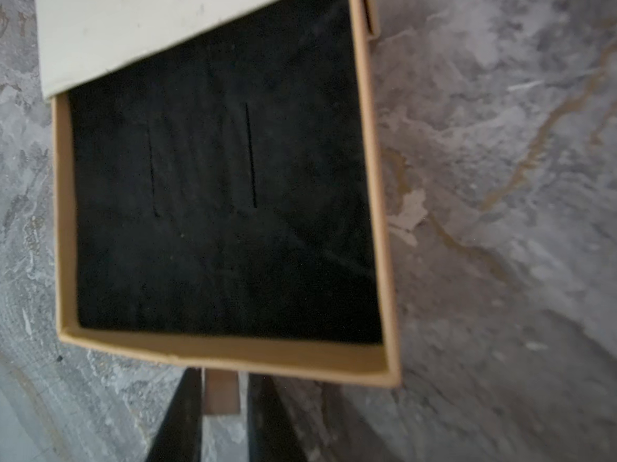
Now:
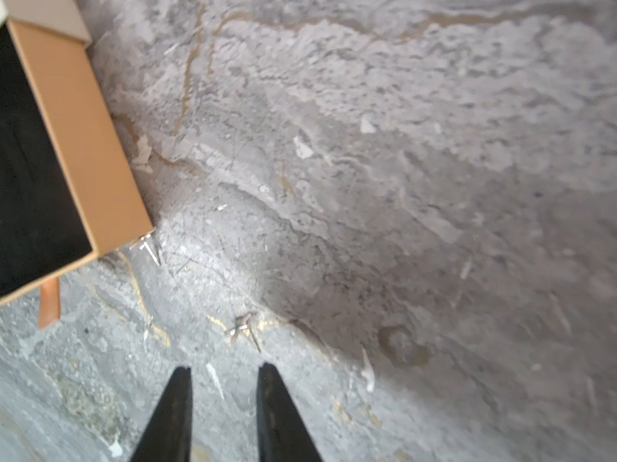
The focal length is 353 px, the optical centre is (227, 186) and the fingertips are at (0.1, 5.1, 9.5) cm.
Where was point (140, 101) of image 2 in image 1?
[433, 141]
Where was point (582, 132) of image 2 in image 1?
out of view
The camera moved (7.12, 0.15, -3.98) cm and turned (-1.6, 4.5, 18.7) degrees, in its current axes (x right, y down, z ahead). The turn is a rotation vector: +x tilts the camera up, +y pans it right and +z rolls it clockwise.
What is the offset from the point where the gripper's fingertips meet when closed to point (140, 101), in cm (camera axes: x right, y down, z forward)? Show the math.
Match in image 1: (433, 141)
Lens distortion: small
Without the rotation = (433, 141) rotated by (1.6, -4.5, -18.7) degrees = (373, 76)
Shift in x = 373 − 140 = 233 px
Pixels from centre = 373 − 227 = 146 px
Depth = (focal length × move right − pixels from centre × move ahead) / shift = (353 × 7.12 − 146 × (-3.98)) / 233 = (2513.36 − (-581.08)) / 233 = 3094.44 / 233 = 13.3 cm
Right of the camera ≈ -3.3 cm
Down from the camera ≈ -3.0 cm
From the fingertips = (right, down, depth) − fingertips = (-3.3, -3.0, 13.3) − (0.1, 5.1, 9.5) = (-3.4, -8.1, 3.8) cm
If I closed now, would that point be between the fingertips? no
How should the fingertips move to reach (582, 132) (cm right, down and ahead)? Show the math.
Match in image 1: out of view, so can't triangulate
Depth ≈ 8.6 cm
Right of the camera = (x − centre x) × depth / focal length = (582 − 227) × 8.6 / 353 = 8.6 cm
Down from the camera = (y − centre y) × depth / focal length = (132 − 186) × 8.6 / 353 = -1.3 cm
From the fingertips = (right, down, depth) − fingertips = (8.6, -1.3, 8.6) − (0.1, 5.1, 9.5) = (8.5, -6.4, -0.9) cm
If I closed now, would that point be between the fingertips? no
